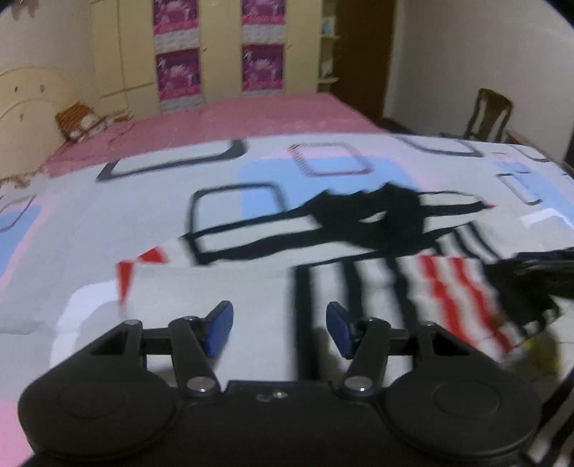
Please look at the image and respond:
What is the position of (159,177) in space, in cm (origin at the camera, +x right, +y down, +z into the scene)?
(-16.9, -9.2, 33.6)

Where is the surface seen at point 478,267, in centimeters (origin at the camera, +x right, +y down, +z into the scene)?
(18.8, 2.3, 20.4)

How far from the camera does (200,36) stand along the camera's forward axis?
5.510 ft

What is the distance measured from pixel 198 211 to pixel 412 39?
3.55 metres

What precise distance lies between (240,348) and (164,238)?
142mm

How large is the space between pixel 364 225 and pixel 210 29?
2.37 metres

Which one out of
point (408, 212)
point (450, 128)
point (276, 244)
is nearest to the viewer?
point (276, 244)

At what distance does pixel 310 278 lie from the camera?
0.20 metres

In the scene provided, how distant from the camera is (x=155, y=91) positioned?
6.166 ft

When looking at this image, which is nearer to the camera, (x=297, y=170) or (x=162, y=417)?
(x=162, y=417)

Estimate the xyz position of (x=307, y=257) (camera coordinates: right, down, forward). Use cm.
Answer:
(2.3, 1.2, 22.7)

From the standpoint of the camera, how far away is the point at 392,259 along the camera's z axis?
207 millimetres

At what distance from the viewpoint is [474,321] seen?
0.527 ft

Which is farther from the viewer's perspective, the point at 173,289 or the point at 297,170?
the point at 297,170

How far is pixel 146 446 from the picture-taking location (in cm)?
3.7

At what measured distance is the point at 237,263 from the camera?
21.7cm

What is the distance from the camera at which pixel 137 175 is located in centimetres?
34.3

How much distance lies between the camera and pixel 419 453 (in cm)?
3.5

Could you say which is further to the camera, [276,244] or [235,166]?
[235,166]

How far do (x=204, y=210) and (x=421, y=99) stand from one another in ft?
10.84

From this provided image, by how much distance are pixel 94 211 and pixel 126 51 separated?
229.7 centimetres

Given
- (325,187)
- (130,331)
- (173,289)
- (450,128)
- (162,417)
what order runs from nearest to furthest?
(162,417)
(130,331)
(173,289)
(325,187)
(450,128)

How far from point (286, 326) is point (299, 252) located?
0.252 ft
